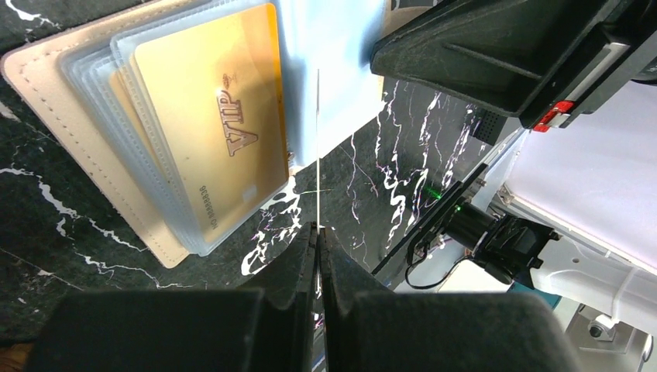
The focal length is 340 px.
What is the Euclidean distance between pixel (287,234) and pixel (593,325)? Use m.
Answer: 1.027 m
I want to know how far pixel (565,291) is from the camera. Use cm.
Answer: 39.6 cm
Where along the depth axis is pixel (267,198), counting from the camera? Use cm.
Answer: 16.7 cm
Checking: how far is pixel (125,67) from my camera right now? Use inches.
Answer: 3.5 in
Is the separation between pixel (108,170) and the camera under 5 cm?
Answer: No
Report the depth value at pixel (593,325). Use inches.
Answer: 34.2 in
